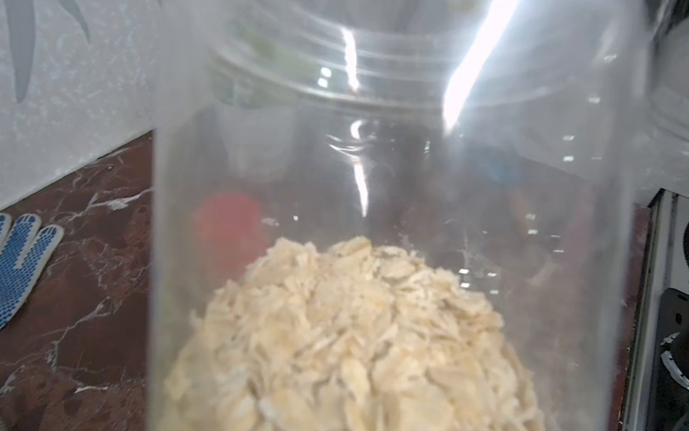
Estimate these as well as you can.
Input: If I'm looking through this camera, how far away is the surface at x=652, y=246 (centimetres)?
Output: The surface at x=652, y=246 appears at a camera distance of 53 centimeters.
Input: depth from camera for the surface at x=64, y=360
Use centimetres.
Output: The image puts the surface at x=64, y=360 at a depth of 38 centimeters.
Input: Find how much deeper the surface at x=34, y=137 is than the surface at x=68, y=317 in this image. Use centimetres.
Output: Seen from the camera, the surface at x=34, y=137 lies further off than the surface at x=68, y=317 by about 15 centimeters.
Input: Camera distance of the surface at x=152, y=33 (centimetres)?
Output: In camera coordinates, the surface at x=152, y=33 has a depth of 65 centimeters.
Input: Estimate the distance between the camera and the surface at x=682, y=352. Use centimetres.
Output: From the lens, the surface at x=682, y=352 is about 38 centimeters away.
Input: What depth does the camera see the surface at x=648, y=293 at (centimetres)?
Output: The surface at x=648, y=293 has a depth from the camera of 47 centimeters.
